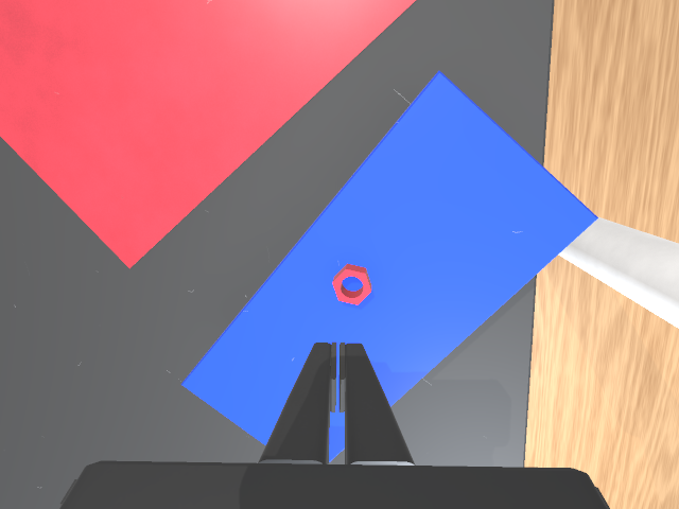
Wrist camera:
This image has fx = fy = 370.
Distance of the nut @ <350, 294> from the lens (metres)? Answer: ~0.18 m
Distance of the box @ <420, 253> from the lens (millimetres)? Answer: ~173 mm
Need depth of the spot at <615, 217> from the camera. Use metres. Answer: ~0.80 m
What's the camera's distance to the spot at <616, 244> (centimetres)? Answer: ~53 cm
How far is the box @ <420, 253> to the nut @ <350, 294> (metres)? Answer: ~0.04 m
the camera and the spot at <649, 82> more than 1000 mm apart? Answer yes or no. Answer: no
